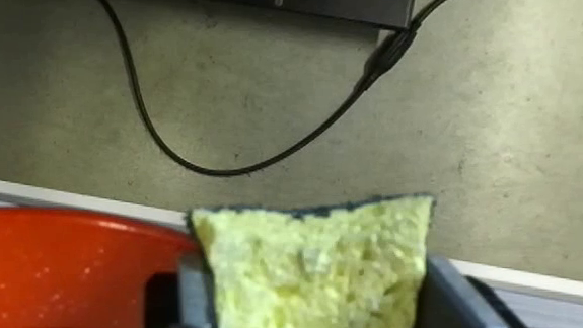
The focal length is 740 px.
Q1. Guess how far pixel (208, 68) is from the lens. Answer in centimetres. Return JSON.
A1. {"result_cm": 112.3}

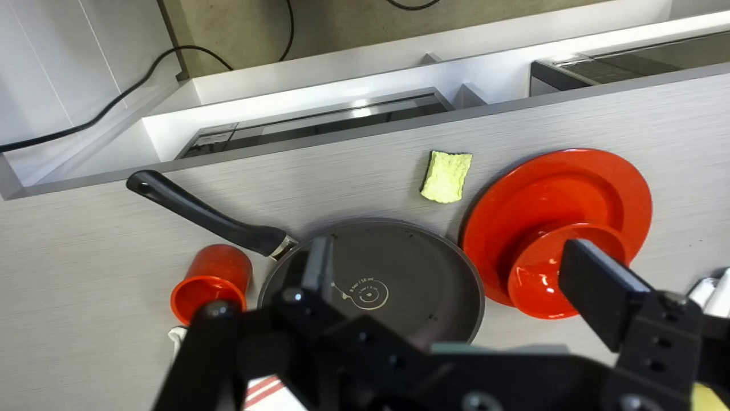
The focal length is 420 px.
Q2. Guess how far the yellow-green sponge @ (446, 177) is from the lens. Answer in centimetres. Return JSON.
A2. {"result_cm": 53.0}

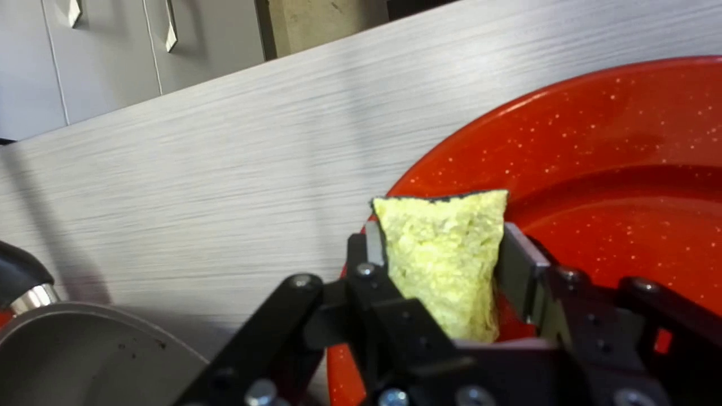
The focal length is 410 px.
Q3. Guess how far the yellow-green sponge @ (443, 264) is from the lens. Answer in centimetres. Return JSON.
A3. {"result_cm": 15.1}

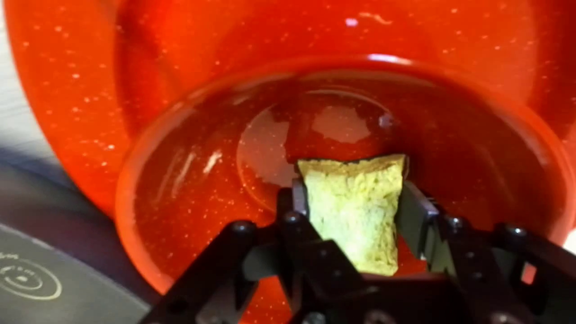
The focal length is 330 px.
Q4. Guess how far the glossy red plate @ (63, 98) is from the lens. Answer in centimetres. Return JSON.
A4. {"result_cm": 14.1}

